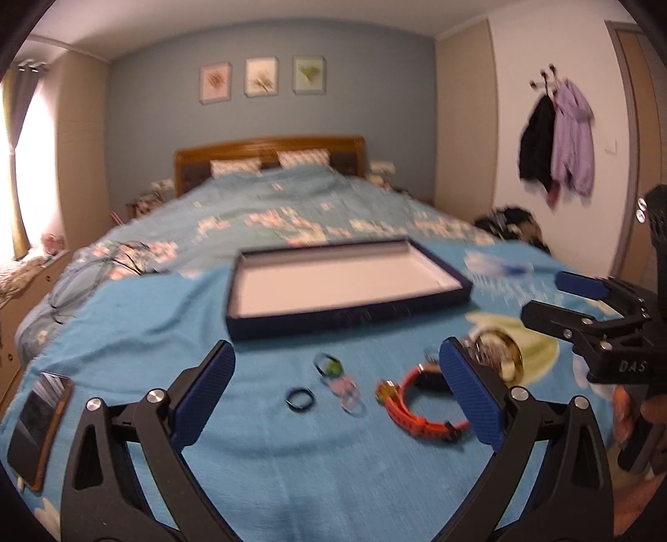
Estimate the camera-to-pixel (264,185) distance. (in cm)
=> 175.4 cm.
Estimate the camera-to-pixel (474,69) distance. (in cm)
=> 151.4 cm.
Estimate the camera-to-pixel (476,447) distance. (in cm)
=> 13.3 cm.
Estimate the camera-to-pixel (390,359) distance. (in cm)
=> 23.1 cm.
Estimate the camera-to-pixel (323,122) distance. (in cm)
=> 212.6 cm.
